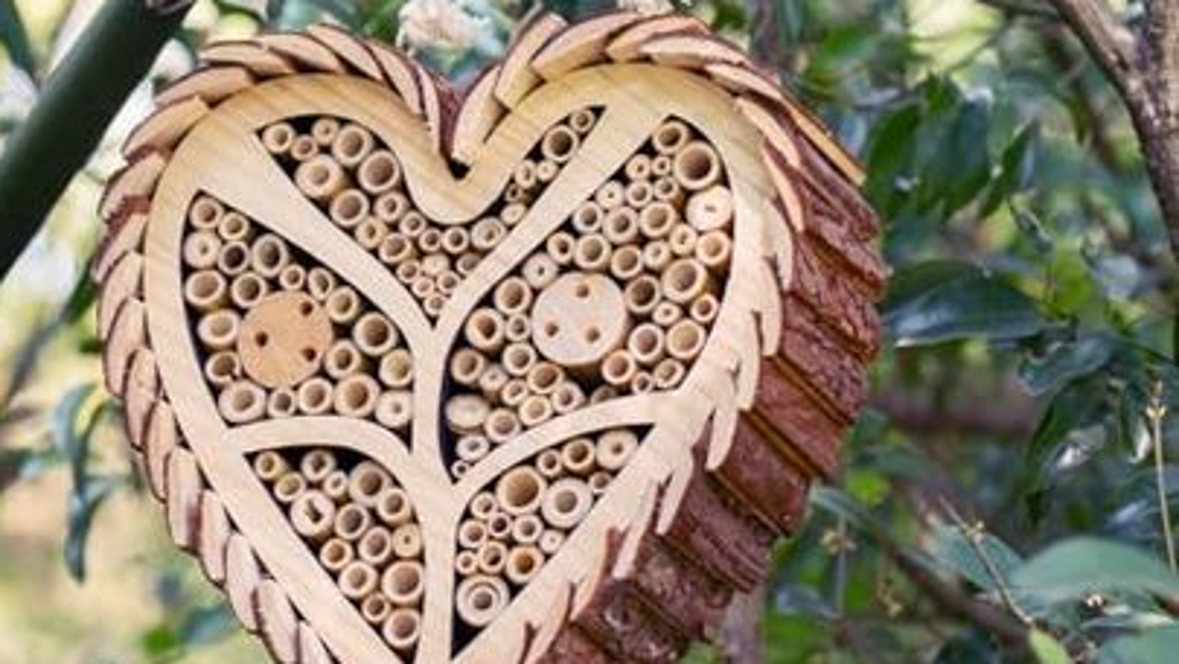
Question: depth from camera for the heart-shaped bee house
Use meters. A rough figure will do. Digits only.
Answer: 1.4

